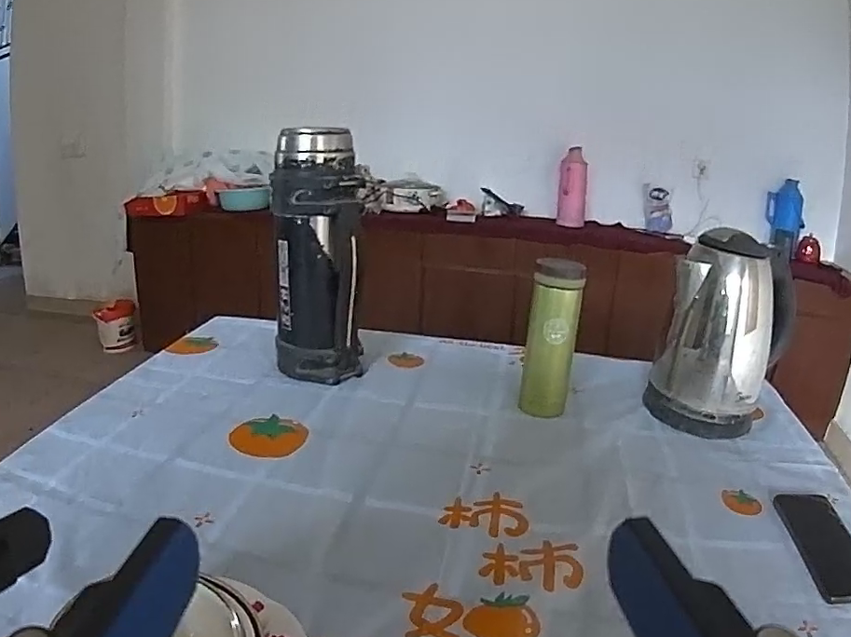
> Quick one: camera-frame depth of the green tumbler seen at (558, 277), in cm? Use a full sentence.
The estimated depth of the green tumbler seen at (558, 277) from the camera is 62.3 cm.
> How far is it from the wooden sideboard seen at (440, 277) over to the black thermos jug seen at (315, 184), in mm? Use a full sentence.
Going straight from the wooden sideboard seen at (440, 277) to the black thermos jug seen at (315, 184) covers 1788 mm.
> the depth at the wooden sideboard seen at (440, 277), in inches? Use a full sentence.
The wooden sideboard seen at (440, 277) is at a depth of 95.2 in.
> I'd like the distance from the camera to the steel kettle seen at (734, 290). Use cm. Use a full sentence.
The depth of the steel kettle seen at (734, 290) is 59.5 cm.
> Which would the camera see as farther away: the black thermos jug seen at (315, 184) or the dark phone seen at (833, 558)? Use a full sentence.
Between the black thermos jug seen at (315, 184) and the dark phone seen at (833, 558), the one lying at greater depth is the black thermos jug.
